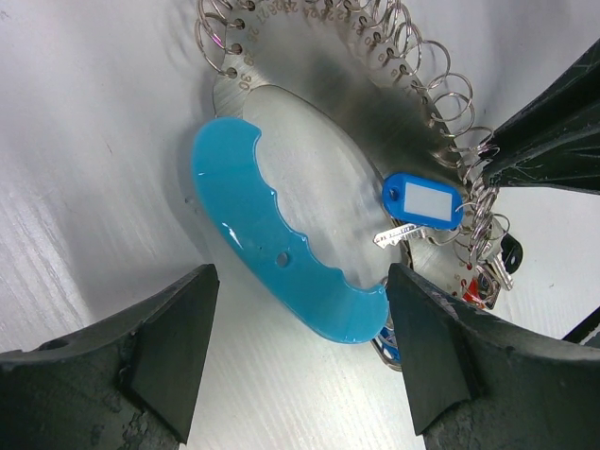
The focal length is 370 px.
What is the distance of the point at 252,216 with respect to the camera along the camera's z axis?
0.462 ft

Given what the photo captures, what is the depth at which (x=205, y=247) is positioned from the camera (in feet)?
0.493

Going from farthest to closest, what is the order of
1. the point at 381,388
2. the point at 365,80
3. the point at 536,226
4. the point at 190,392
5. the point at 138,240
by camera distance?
the point at 536,226 → the point at 381,388 → the point at 365,80 → the point at 138,240 → the point at 190,392

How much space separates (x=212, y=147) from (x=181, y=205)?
2.7 cm

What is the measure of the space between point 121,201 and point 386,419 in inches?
6.78

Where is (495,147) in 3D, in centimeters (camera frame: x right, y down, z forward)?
(9.6, -3.8, 17.9)

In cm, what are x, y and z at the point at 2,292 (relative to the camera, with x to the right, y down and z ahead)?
(-10.1, 2.3, 12.5)

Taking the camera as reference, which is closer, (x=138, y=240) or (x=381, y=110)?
(x=138, y=240)

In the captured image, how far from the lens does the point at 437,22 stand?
0.601 feet

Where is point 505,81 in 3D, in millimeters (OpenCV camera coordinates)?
(117, -81, 205)

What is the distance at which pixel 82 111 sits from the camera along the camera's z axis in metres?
0.129

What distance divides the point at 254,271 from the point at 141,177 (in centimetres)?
5.5

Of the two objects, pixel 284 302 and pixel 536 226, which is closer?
pixel 284 302

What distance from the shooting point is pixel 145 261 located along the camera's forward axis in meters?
0.142

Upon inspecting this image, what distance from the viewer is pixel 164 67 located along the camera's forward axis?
137 millimetres

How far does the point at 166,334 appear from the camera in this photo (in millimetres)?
95

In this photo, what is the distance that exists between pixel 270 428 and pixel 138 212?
115mm

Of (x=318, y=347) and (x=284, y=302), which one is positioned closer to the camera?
(x=284, y=302)

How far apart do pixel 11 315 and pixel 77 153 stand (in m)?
0.060

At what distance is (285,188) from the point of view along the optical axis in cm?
16.1

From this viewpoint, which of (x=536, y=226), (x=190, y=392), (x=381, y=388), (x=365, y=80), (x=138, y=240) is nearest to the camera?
(x=190, y=392)

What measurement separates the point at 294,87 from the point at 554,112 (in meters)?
0.114

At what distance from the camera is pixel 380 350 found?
0.185 meters
